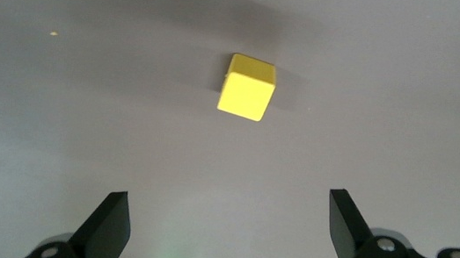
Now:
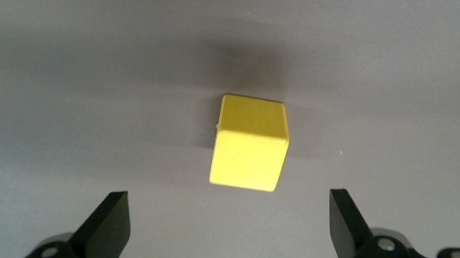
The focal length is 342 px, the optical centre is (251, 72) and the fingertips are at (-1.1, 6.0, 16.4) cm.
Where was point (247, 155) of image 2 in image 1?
[245, 91]
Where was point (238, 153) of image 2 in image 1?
[240, 89]
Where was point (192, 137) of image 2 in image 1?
[205, 82]
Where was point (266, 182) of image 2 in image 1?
[254, 114]
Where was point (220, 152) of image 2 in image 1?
[227, 86]
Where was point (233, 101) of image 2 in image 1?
[240, 57]
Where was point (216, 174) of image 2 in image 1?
[222, 103]
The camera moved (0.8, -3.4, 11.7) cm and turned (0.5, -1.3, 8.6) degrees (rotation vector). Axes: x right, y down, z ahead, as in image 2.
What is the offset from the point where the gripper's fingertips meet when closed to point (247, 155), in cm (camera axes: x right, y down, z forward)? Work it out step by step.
Match in image 1: (245, 91)
Lens distortion: small
Without the rotation = (245, 91) rotated by (-0.5, 1.3, -8.6) degrees = (256, 94)
Parallax in y = 94 - 155 = -61 px
Pixels from centre = 94 - 72 = 22 px
Depth = (focal length · move down - pixels from centre · move ahead) / parallax = (342 · (-3.4) - 22 · 11.7) / (-61) = (-1162.8 - 257.4) / (-61) = -1420.2 / (-61) = 23.3 cm
Right of the camera = (x - centre x) · depth / focal length = (247 - 251) · 23.3 / 342 = -0.3 cm
Down from the camera = (y - centre y) · depth / focal length = (155 - 72) · 23.3 / 342 = 5.7 cm
Offset = (right, down, depth) - fingertips = (-0.3, 5.7, 23.3) - (-1.1, 6.0, 16.4) = (0.8, -0.3, 6.9) cm
Is that point where the fingertips would close? no
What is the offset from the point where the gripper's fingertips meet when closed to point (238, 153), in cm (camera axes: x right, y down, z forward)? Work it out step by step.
Match in image 1: (240, 89)
Lens distortion: small
Without the rotation = (240, 89) rotated by (-0.5, 1.3, -8.6) degrees = (251, 93)
Parallax in y = 93 - 153 = -60 px
Pixels from centre = 93 - 72 = 21 px
Depth = (focal length · move down - pixels from centre · move ahead) / parallax = (342 · (-3.4) - 21 · 11.7) / (-60) = (-1162.8 - 245.7) / (-60) = -1408.5 / (-60) = 23.5 cm
Right of the camera = (x - centre x) · depth / focal length = (238 - 251) · 23.5 / 342 = -0.9 cm
Down from the camera = (y - centre y) · depth / focal length = (153 - 72) · 23.5 / 342 = 5.6 cm
Offset = (right, down, depth) - fingertips = (-0.9, 5.6, 23.5) - (-1.1, 6.0, 16.4) = (0.2, -0.4, 7.1) cm
Is that point where the fingertips would close? no
